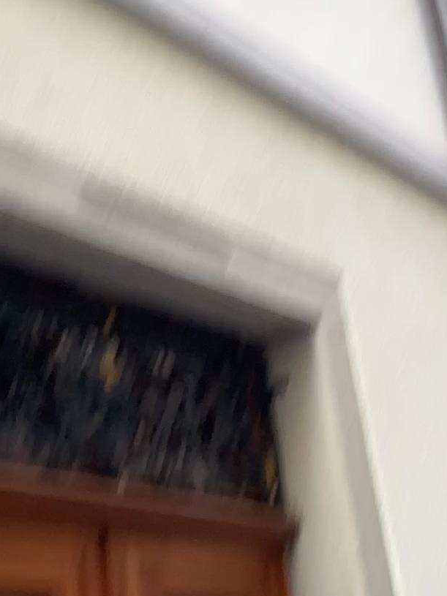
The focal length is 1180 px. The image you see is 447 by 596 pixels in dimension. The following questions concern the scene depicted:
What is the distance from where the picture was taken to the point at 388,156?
4.81 metres

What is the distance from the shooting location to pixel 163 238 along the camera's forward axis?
3.35m

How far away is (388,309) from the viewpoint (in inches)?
175

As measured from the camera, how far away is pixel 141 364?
3460 mm

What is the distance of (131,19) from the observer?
3.54 meters

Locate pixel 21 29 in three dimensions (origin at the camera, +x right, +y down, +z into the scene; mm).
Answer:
(-541, -721, 3091)

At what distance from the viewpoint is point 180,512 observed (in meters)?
3.33

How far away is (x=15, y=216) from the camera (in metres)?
2.89

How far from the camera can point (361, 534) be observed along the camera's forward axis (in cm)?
370

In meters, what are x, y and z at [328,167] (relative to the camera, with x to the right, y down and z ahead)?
(0.39, -0.49, 4.38)

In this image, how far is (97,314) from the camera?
3.35 m
